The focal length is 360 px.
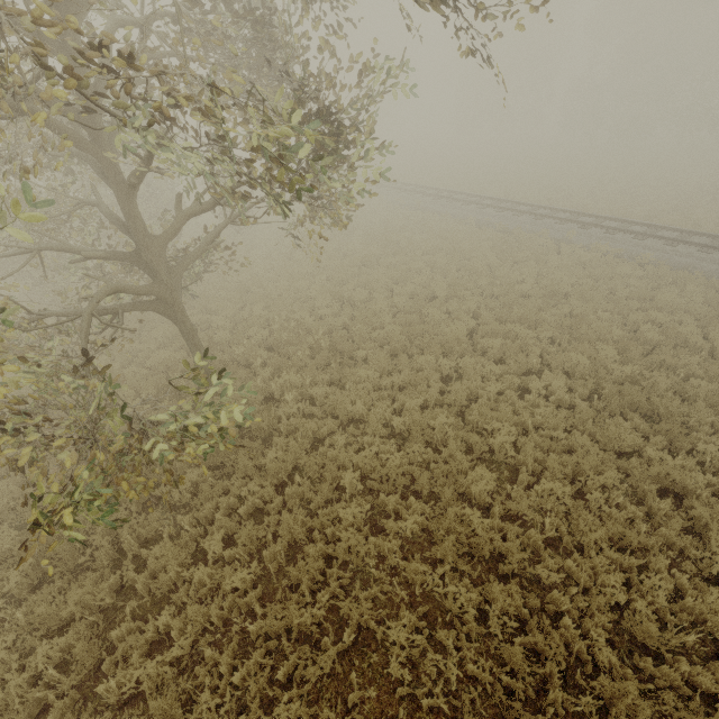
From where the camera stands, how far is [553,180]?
91.5ft

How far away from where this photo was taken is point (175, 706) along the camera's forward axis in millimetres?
4836

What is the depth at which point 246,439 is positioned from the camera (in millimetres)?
8383

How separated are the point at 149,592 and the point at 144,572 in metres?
0.42

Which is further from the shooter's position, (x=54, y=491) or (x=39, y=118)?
(x=54, y=491)

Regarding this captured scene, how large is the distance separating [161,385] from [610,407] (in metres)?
11.9

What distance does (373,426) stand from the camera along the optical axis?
8.56 m

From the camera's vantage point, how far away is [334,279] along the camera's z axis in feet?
50.3

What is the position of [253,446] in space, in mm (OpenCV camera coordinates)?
(-2379, 1951, 8055)

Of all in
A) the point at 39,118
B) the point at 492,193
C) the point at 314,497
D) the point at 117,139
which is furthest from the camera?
the point at 492,193

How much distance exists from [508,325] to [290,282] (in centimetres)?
919

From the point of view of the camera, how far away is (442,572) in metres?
5.71

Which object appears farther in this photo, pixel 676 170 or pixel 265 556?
pixel 676 170

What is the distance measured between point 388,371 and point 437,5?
780 centimetres

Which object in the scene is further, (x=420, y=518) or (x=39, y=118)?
(x=420, y=518)

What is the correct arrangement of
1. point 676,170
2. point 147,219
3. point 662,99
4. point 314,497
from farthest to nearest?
point 662,99 > point 676,170 > point 147,219 > point 314,497

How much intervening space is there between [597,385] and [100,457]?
35.8ft

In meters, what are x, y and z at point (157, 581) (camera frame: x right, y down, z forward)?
(-3.31, 3.64, 5.89)

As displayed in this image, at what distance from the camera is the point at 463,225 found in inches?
773

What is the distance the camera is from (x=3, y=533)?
22.0 ft

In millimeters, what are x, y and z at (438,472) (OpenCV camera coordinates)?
(1597, 2277, 7250)

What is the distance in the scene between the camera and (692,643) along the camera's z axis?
16.7ft
